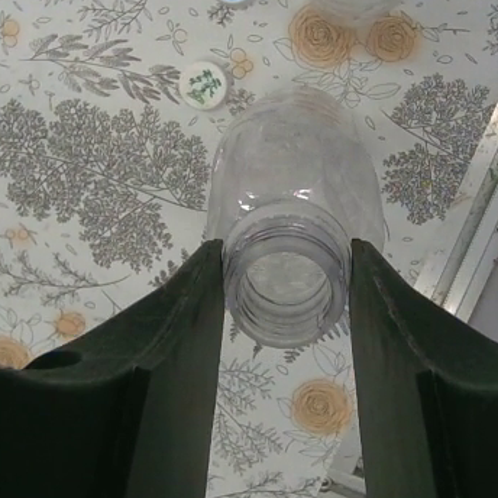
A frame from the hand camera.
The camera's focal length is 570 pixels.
Question: hey, in this photo is the held bottle on the left or right side of the loose white cap at (204, 86)?
Answer: right

Question: From where the camera sits, is the loose white cap at (204, 86) farther or closer than the held bottle?
Answer: farther

Question: Does the loose white cap at (204, 86) come in wider than 0.49 inches? (Y/N)
Answer: Y

Question: If you start at the loose white cap at (204, 86) and move toward the held bottle in the picture, do you go down or up?
Answer: down

